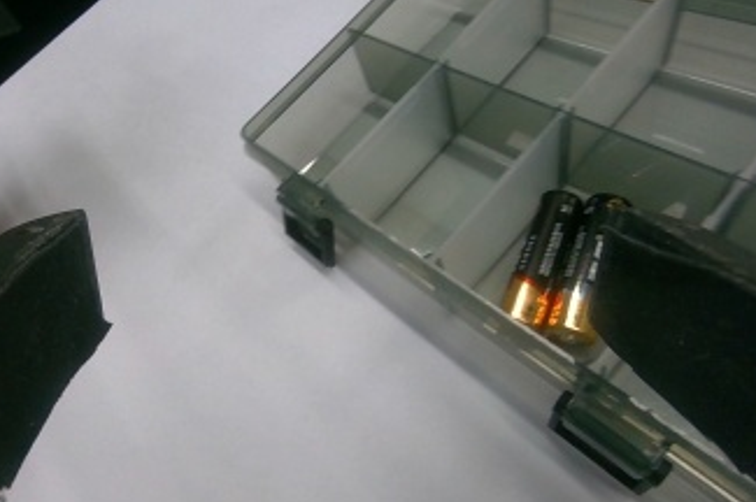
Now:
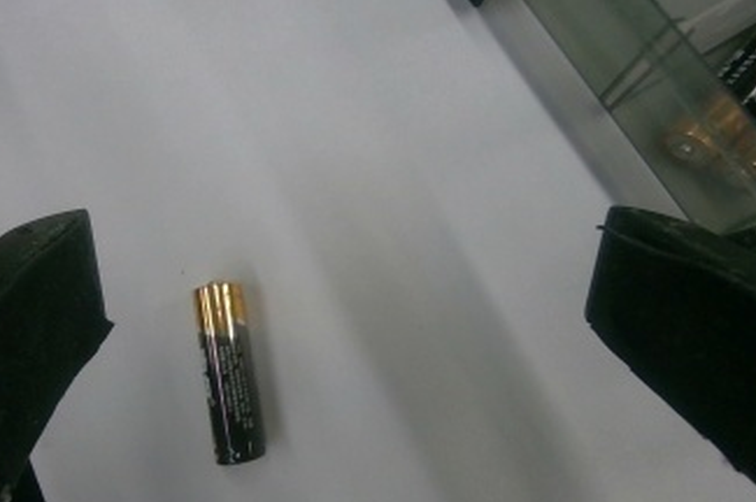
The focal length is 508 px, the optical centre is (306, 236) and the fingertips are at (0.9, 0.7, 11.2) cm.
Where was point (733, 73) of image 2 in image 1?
[522, 260]
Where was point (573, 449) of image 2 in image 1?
out of view
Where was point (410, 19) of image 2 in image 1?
[290, 290]
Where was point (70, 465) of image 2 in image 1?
out of view
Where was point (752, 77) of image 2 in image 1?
[536, 261]
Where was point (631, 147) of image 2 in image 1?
[484, 339]
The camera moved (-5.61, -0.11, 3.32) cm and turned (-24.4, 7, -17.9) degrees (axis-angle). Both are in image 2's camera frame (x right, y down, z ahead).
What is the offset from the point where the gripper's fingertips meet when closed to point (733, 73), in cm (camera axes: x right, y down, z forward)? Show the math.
Same point in image 1: (522, 260)
Lens distortion: small
With the camera's turn undone = (522, 260) rotated by (24.4, -7, 17.9) degrees = (476, 100)
Disparity in x = 476 − 733 = -257 px
Pixels from centre = 476 − 306 = 170 px
Depth = (focal length × move right − pixels from centre × move ahead) ÷ disparity = (508 × (-5.61) − 170 × 3.32) ÷ (-257) = (-2849.88 − 564.4) ÷ (-257) = -3414.28 ÷ (-257) = 13.3 cm
Right of the camera = (x − centre x) × depth ÷ focal length = (733 − 306) × 13.3 ÷ 508 = 11.2 cm
Down from the camera = (y − centre y) × depth ÷ focal length = (73 − 236) × 13.3 ÷ 508 = -4.3 cm
From the fingertips = (right, down, depth) − fingertips = (11.2, -4.3, 13.3) − (0.9, 0.7, 11.2) = (10.3, -5.0, 2.1) cm
Between the fingers? no
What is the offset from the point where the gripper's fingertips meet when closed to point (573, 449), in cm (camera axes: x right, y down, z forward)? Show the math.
Same point in image 1: out of view, so can't triangulate
Depth ≈ 13.4 cm
Right of the camera = (x − centre x) × depth ÷ focal length = (573 − 306) × 13.4 ÷ 508 = 7.0 cm
Down from the camera = (y − centre y) × depth ÷ focal length = (449 − 236) × 13.4 ÷ 508 = 5.6 cm
From the fingertips = (right, down, depth) − fingertips = (7.0, 5.6, 13.4) − (0.9, 0.7, 11.2) = (6.1, 4.9, 2.2) cm
Between the fingers? no
